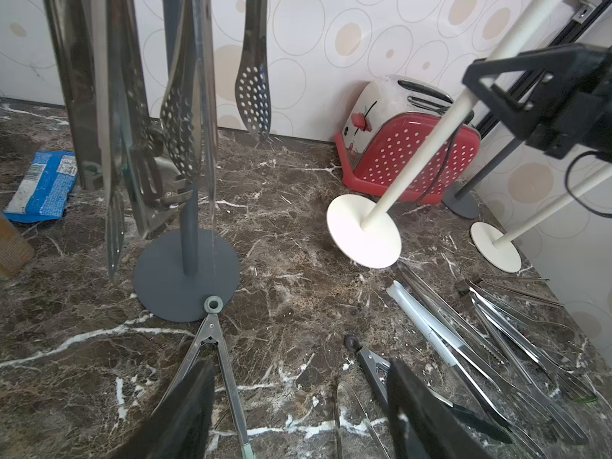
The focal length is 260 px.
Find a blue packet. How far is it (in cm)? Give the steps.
Pixel: (45, 187)
Edges: (27, 223), (67, 151)
Apparent size = sqrt((67 - 27)^2 + (223 - 151)^2) = 82 px
Physical size: about 12.4 cm
Distance from the camera = focal length * physical size / apparent size = 260 * 12.4 / 82 = 39.3 cm
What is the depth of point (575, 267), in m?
0.632
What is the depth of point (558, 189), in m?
0.659
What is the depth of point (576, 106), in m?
0.190
